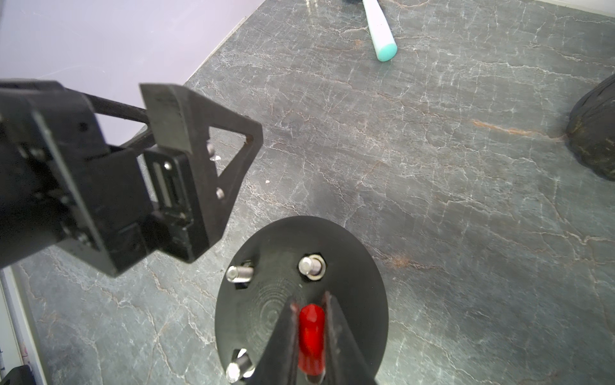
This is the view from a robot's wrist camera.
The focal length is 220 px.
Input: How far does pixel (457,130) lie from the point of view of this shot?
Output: Somewhere near 23.5 cm.
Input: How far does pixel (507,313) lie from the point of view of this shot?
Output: Somewhere near 17.6 cm.
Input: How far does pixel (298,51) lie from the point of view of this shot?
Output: Somewhere near 32.8 cm.
